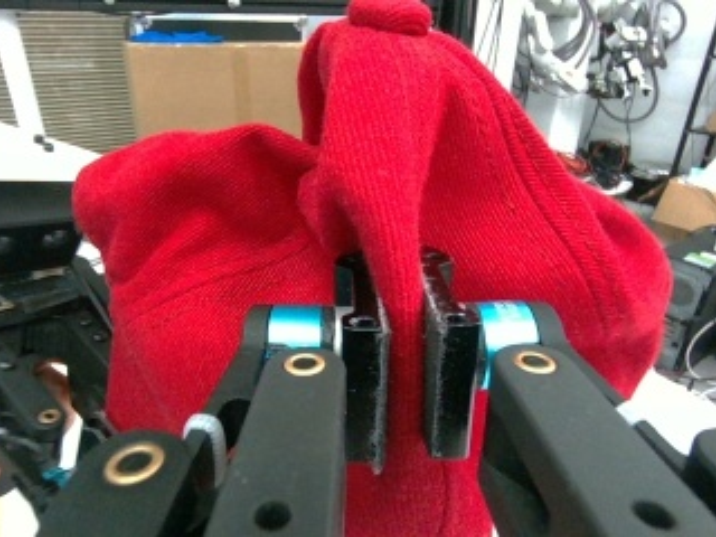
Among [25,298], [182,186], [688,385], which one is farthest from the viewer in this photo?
[688,385]

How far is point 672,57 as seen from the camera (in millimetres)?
2832

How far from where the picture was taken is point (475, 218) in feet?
0.349

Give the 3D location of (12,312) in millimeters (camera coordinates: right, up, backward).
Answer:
(-125, -16, -169)

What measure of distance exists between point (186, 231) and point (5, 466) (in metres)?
0.094

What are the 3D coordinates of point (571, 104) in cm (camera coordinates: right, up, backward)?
(122.0, 94.3, -282.3)

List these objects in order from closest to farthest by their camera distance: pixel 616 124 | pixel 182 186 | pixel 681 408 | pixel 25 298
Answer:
pixel 182 186 → pixel 25 298 → pixel 681 408 → pixel 616 124

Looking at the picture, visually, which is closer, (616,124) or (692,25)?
(692,25)

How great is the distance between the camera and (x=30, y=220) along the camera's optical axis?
0.536 ft

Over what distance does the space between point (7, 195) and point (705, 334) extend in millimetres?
1728

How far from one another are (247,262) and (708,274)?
1.594m

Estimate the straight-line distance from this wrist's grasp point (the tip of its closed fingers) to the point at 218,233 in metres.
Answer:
0.041

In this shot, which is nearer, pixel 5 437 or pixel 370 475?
pixel 370 475

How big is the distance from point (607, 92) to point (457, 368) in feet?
9.942

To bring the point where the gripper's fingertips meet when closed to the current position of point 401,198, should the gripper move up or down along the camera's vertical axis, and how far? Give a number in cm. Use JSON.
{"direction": "up", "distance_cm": 1.9}

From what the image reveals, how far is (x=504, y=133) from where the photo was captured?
10.4 centimetres

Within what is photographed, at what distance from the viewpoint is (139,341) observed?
0.111 m

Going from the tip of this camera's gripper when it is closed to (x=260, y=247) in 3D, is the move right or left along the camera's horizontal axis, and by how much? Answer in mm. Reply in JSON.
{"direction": "left", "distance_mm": 28}

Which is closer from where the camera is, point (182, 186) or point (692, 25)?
point (182, 186)

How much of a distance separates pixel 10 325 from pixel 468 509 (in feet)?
0.545

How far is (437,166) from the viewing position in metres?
0.108

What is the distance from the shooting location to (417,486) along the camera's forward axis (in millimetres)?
96

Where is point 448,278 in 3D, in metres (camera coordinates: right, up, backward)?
(0.018, -0.002, -0.100)

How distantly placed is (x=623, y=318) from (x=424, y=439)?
1.92 inches

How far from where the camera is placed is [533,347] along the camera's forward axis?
0.076 meters

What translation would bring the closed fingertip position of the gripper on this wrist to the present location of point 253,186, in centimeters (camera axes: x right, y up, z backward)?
(-3.0, 2.6, -0.6)

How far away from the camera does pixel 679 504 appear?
0.047 m
